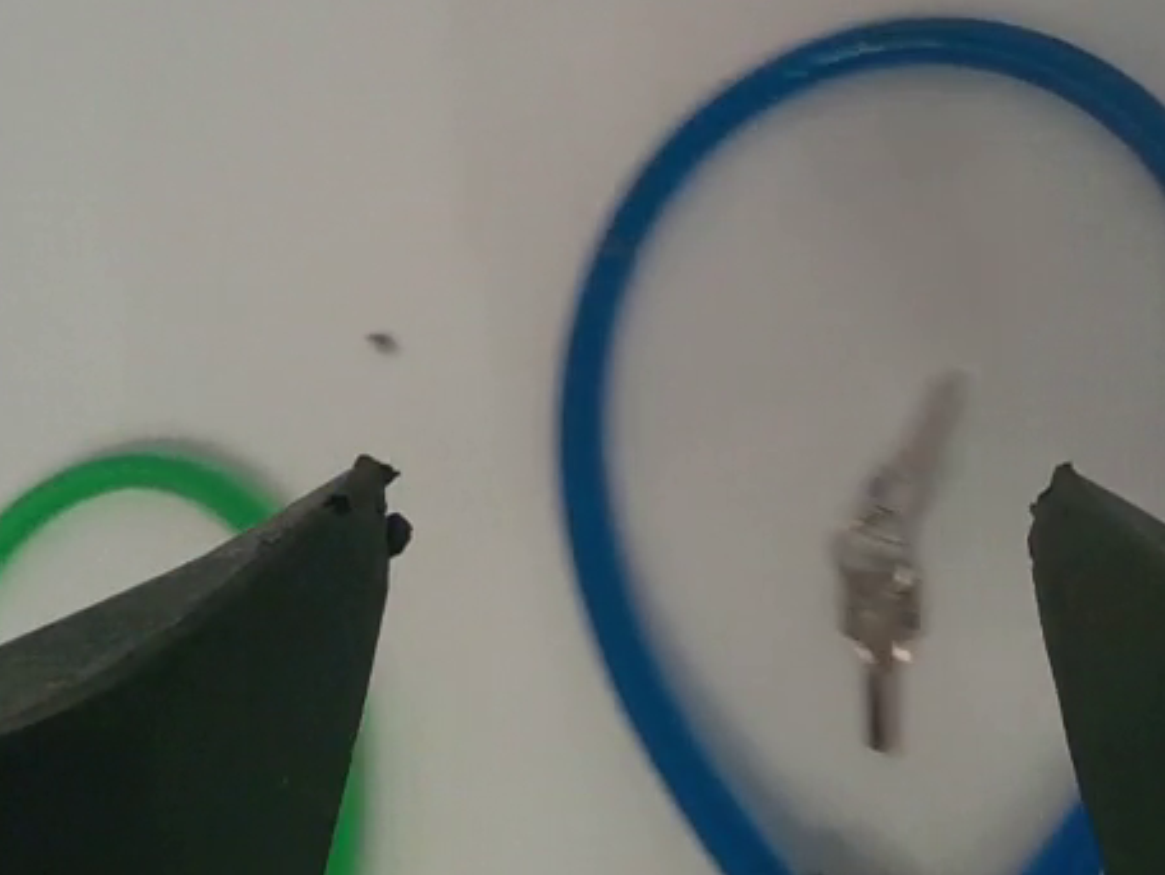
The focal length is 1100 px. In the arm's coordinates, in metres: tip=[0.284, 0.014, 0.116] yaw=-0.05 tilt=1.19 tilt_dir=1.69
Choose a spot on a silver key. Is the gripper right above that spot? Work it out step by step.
Silver key: at (885, 557)
Going straight down, the gripper lands at: (914, 560)
Offset right in the picture ~ -0.007 m
Offset up in the picture ~ 0.002 m
Picture right, in the arm's axes = (cos(yaw), sin(yaw)) = (cos(-0.05), sin(-0.05)) = (0.999, -0.050)
Picture up, in the arm's axes = (-sin(yaw), cos(yaw)) = (0.050, 0.999)
Move = offset right * picture right + offset up * picture up = -0.007 * (0.999, -0.050) + 0.002 * (0.050, 0.999) = (-0.007, 0.002) m
Target = tip + move = (0.284, 0.014) + (-0.007, 0.002) = (0.277, 0.016) m
Distance to move = sqrt((-0.007)**2 + 0.002**2) = 0.007 m
Lined up (within 0.02 m)? 0.007 < 0.02, so yes
